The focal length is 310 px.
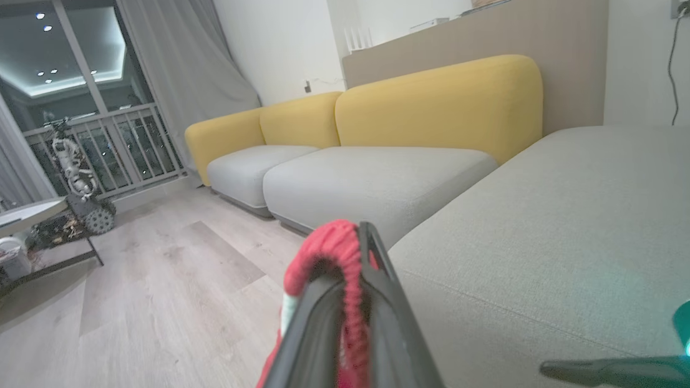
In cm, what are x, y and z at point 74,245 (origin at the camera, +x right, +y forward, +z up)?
(-223.3, 254.4, -42.6)

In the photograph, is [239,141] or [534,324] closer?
[534,324]

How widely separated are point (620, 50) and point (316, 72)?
6.798ft

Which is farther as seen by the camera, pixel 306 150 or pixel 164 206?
pixel 164 206

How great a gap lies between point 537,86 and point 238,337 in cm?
151.6

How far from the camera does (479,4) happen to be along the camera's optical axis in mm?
1607

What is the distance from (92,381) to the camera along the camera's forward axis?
100.5cm

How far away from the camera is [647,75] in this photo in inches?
42.87

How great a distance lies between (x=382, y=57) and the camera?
198.9cm

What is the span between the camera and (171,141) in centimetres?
365.4

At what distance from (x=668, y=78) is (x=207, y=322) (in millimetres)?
1985

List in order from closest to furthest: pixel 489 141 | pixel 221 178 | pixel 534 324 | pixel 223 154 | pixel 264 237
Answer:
pixel 534 324, pixel 489 141, pixel 264 237, pixel 221 178, pixel 223 154

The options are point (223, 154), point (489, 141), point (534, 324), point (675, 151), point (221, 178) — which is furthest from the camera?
point (223, 154)

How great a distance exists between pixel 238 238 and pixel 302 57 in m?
1.72

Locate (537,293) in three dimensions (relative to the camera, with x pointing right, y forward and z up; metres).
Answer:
(0.290, 0.441, -0.151)

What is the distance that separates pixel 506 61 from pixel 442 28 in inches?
20.62

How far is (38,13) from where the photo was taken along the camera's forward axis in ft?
9.90

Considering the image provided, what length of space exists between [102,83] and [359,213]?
373.1 cm

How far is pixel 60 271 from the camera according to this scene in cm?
205.0

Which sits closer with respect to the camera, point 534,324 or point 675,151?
point 534,324

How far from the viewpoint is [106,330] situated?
1.27 meters

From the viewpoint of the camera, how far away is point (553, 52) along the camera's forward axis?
1.21 m

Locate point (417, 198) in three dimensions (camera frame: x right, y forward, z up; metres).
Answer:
(0.223, 0.933, -0.014)
